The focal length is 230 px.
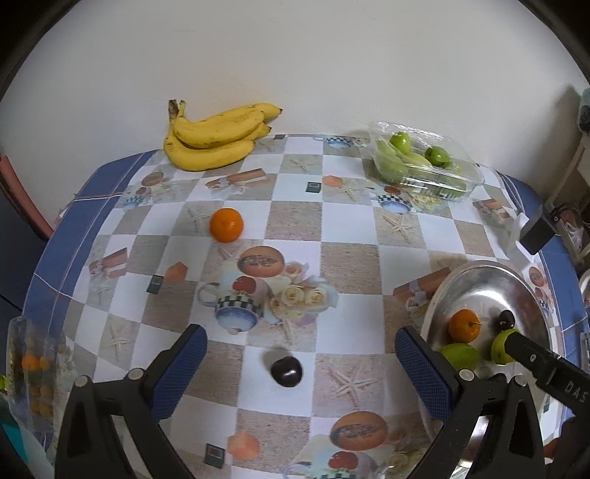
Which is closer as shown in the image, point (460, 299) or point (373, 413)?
point (373, 413)

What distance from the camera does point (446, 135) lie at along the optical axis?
0.34m

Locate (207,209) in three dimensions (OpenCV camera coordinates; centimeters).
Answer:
(-12.7, -6.9, 29.1)

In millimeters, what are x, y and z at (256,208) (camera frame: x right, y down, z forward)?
(-56, -67, 288)

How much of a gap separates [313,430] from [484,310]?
234mm

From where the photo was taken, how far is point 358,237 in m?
0.26

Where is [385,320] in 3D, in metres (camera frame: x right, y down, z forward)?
(0.086, 0.061, 0.210)

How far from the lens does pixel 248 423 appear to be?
161mm

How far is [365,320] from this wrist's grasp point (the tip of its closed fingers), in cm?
10.6

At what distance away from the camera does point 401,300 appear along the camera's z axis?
21.9 cm

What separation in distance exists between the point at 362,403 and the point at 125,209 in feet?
1.47

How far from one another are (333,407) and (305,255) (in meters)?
0.16

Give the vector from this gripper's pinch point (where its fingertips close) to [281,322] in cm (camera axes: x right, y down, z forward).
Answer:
(-1.7, 2.7, 8.2)

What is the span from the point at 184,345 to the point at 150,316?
0.596 ft

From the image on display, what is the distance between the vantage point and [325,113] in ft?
1.17

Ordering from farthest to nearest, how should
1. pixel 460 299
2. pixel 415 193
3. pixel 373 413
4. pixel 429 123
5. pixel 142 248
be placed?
pixel 429 123, pixel 415 193, pixel 142 248, pixel 460 299, pixel 373 413

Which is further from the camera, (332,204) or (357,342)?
(332,204)

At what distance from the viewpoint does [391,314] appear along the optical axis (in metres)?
0.21

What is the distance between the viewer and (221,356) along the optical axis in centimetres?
19.5

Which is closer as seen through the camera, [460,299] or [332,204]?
[460,299]

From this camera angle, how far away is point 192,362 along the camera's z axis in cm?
8.5

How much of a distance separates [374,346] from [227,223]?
7.85 inches

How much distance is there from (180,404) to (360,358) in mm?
183

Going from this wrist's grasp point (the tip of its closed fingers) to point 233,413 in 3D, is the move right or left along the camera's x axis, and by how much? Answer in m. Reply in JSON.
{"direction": "left", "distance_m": 0.060}

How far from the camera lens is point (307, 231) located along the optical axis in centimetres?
26.6

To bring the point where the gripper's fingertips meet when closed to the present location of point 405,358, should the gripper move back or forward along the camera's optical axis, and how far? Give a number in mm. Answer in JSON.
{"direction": "back", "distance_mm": 38}

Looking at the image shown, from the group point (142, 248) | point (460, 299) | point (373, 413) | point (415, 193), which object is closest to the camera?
point (373, 413)
